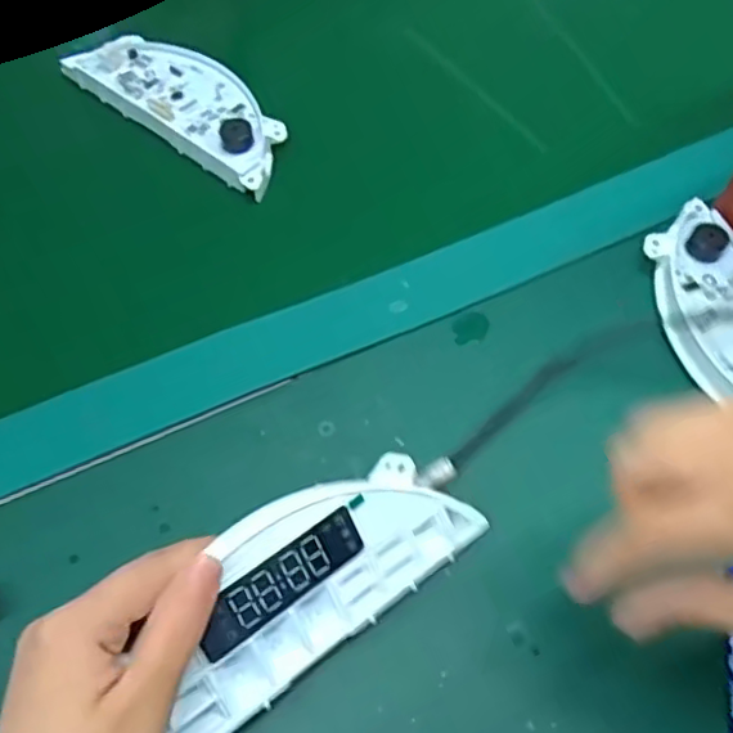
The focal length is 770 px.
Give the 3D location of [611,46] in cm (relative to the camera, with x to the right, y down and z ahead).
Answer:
(19.2, -25.1, 60.8)

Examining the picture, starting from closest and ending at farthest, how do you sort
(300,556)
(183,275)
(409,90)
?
(300,556) → (409,90) → (183,275)

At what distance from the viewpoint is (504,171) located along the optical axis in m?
0.540

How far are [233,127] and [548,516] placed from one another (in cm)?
30.4

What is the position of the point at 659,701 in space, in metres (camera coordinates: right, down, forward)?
(0.123, 0.141, 0.326)

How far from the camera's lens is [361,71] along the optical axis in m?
0.567

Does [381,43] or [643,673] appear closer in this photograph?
[643,673]

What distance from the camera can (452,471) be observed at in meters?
0.365

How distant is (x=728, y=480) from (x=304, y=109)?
1.381 ft

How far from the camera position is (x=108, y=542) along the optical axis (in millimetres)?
360

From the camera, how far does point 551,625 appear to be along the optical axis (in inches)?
13.34

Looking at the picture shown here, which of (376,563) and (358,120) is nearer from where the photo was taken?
(376,563)

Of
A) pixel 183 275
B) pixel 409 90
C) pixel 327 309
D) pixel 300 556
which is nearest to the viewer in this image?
pixel 300 556

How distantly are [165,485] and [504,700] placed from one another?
0.182 m

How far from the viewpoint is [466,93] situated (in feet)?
1.815

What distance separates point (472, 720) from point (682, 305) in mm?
239

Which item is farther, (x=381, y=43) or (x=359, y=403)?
(x=381, y=43)

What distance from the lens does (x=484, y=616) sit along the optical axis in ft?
1.123

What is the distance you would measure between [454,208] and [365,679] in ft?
1.109

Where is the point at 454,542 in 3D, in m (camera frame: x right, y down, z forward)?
(0.039, 0.078, 0.344)

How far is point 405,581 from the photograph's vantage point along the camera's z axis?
333 mm

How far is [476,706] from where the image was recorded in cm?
32.6

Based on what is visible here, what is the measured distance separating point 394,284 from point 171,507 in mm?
172
